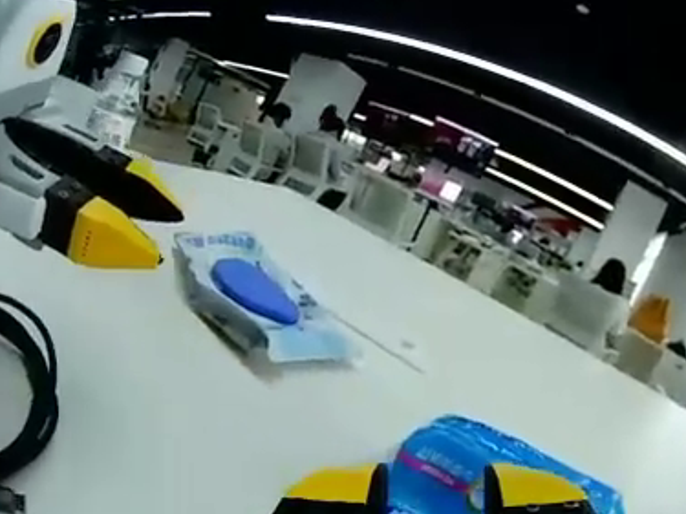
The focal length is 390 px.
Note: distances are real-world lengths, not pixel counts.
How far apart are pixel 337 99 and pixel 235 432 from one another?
4.700m

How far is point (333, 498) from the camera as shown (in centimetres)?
8.3

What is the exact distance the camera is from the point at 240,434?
19.9 cm

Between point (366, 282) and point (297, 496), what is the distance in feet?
1.755

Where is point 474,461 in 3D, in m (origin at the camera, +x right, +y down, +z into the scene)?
(0.054, 0.089, 0.144)

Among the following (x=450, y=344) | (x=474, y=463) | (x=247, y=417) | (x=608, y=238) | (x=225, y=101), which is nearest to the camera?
(x=474, y=463)

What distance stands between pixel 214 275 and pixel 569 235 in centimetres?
455.7

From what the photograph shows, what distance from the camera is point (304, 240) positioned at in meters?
0.721

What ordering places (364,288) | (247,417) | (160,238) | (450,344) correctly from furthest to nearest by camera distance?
(364,288) → (450,344) → (160,238) → (247,417)

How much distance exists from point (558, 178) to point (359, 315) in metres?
4.433

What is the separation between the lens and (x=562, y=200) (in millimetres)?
4021

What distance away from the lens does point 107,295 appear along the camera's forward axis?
0.881 ft

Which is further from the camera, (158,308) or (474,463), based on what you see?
(158,308)

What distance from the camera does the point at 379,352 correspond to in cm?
38.3

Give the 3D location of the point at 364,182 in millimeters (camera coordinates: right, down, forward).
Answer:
(164, -599, 3061)

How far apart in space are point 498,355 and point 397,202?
2.521 m

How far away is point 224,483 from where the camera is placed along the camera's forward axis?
0.525ft

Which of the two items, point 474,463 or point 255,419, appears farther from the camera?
point 255,419

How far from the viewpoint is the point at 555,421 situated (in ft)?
1.204

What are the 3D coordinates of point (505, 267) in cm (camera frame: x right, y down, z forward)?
(132.5, 7.8, 297.1)

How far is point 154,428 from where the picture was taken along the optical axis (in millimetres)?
174

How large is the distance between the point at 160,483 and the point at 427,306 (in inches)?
21.09

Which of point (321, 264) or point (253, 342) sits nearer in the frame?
point (253, 342)
